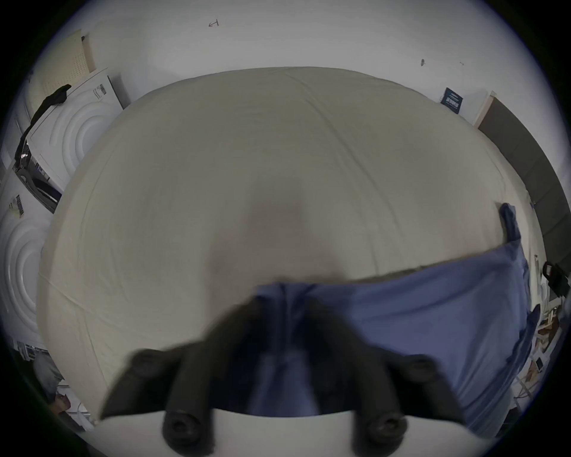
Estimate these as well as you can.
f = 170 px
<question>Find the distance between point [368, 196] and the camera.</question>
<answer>Close to 15.2 centimeters.</answer>
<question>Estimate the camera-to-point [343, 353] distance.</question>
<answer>Its depth is about 5.3 centimeters.</answer>
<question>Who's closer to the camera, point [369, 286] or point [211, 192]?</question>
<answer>That would be point [369, 286].</answer>
